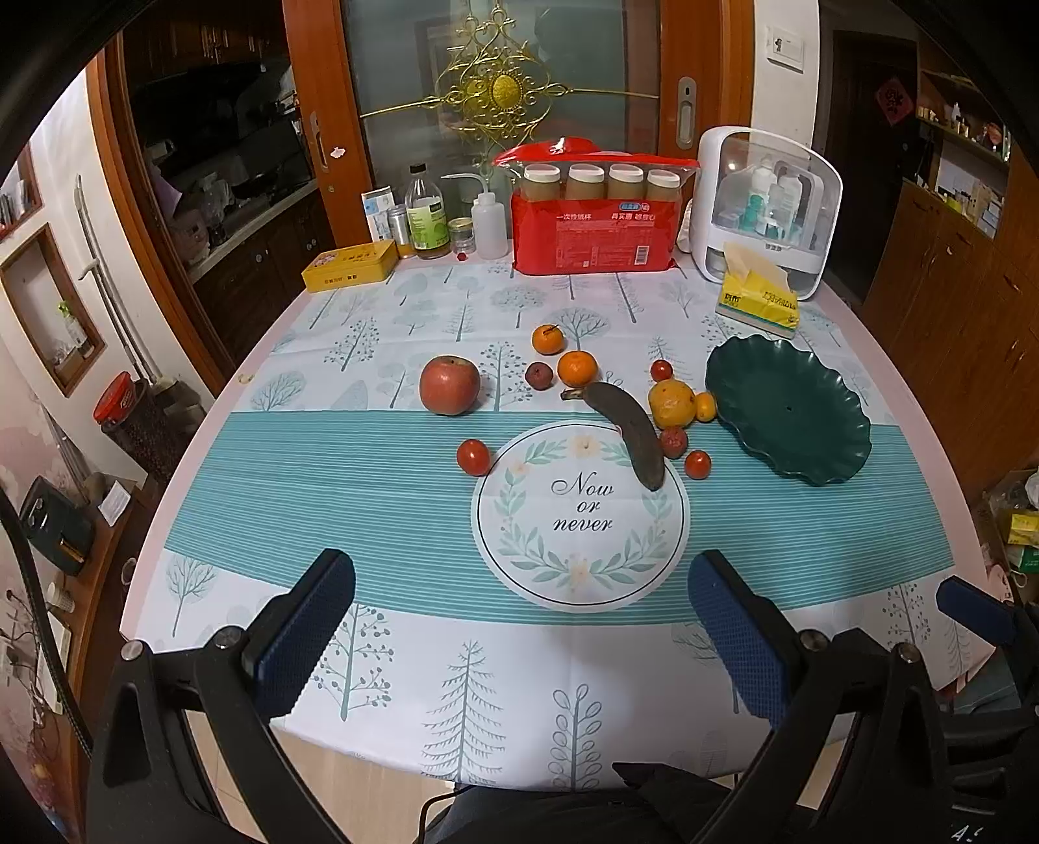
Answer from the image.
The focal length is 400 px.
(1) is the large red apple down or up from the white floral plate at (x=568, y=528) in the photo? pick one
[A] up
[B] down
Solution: [A]
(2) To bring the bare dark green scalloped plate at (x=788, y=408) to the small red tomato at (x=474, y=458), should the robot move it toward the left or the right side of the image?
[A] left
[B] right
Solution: [A]
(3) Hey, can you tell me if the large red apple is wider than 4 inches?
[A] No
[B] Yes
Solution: [A]
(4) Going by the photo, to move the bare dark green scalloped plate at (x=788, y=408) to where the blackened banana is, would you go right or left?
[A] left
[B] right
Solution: [A]
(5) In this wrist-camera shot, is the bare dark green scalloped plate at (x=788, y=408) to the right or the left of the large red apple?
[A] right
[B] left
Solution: [A]
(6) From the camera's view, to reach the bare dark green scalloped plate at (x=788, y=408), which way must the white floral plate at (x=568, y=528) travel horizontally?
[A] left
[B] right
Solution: [B]
